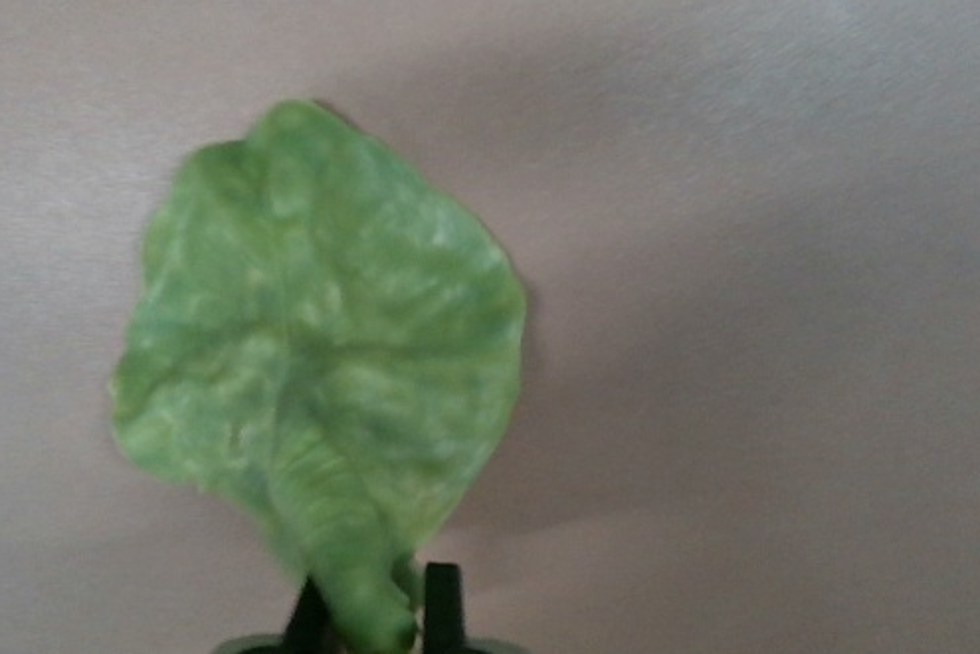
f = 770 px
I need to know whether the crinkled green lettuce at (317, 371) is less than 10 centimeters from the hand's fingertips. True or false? True
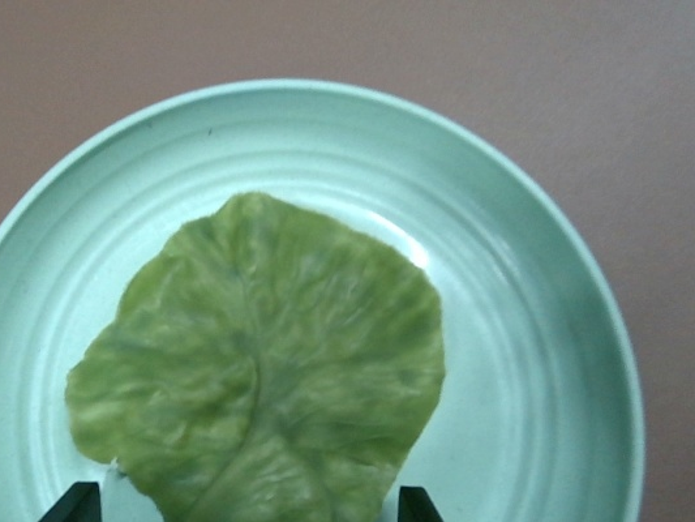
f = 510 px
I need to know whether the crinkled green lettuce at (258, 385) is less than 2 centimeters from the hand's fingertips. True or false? False
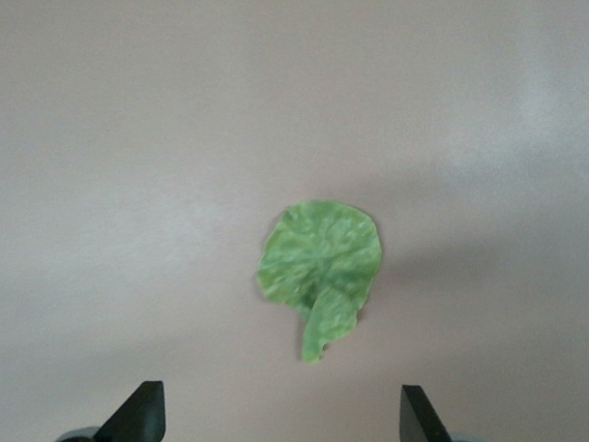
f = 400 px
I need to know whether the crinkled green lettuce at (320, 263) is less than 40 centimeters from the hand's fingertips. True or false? True
